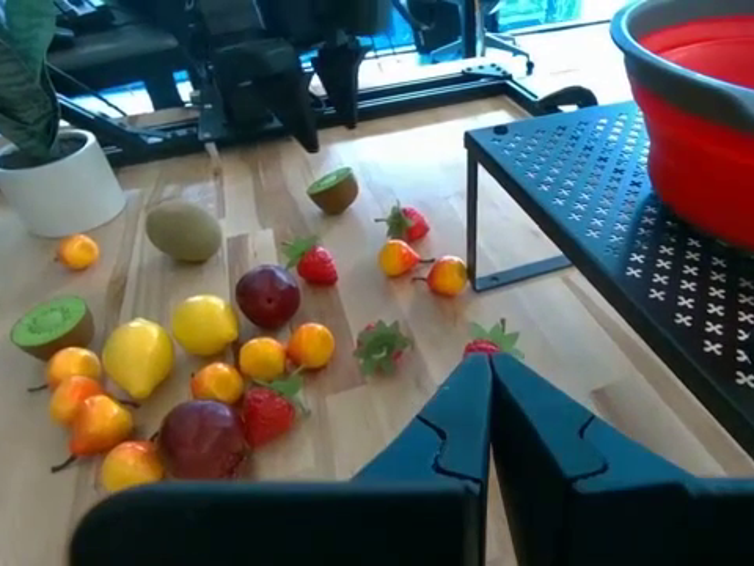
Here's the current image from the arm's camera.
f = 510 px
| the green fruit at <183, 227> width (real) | 6.6 cm |
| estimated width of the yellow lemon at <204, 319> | 4.6 cm |
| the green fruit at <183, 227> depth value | 45.1 cm |
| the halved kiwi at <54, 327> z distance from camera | 36.4 cm |
